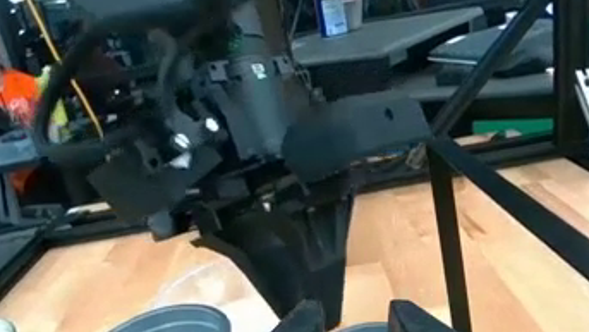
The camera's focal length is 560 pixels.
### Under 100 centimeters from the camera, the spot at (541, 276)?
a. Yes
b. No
a

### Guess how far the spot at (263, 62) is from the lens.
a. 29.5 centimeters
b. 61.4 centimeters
a

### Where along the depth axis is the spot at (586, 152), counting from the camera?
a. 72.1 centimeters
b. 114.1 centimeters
a

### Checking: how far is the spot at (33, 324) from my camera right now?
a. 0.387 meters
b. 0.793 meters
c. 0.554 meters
c

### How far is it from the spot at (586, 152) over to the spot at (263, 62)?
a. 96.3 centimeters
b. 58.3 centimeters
b

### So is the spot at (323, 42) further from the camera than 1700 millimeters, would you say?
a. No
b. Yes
a

